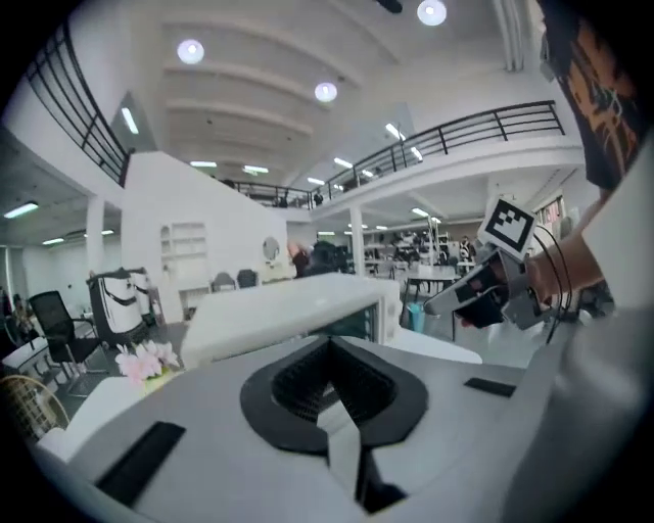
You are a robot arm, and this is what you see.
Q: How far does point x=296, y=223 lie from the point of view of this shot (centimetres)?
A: about 563.7 centimetres
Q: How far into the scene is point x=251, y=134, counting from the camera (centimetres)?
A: about 385.3 centimetres
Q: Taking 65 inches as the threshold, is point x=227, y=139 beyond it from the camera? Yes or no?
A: yes
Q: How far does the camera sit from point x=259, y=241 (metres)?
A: about 3.489 metres
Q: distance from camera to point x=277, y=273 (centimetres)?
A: about 366.7 centimetres
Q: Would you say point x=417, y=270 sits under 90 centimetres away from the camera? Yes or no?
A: no
